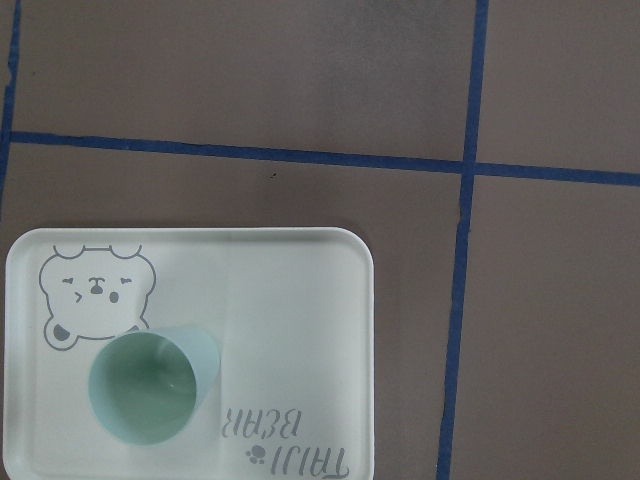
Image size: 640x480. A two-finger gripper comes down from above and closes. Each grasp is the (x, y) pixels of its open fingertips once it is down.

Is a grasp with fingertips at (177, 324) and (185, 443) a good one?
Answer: Yes

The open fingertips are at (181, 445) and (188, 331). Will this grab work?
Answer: Yes

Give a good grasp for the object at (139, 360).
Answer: [[122, 326], [185, 434]]

